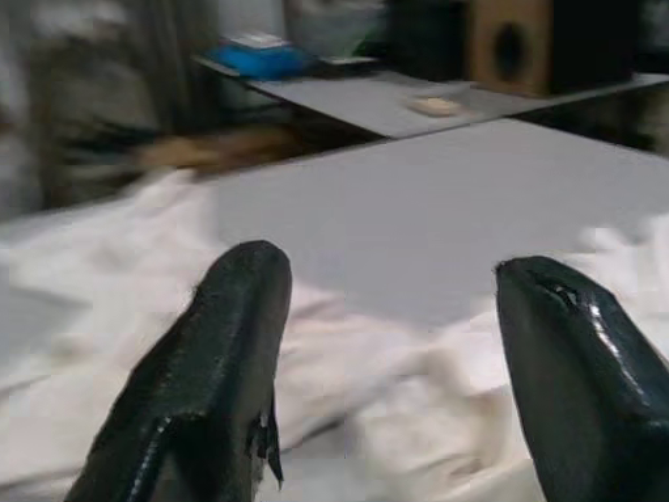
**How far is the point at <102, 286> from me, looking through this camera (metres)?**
approximately 0.477m

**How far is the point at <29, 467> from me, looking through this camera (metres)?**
approximately 0.295m

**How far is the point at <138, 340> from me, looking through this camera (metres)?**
approximately 0.393m

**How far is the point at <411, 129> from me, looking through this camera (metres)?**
approximately 0.887m

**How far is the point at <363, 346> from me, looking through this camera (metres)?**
approximately 0.367m

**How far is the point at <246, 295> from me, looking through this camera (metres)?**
approximately 0.077m

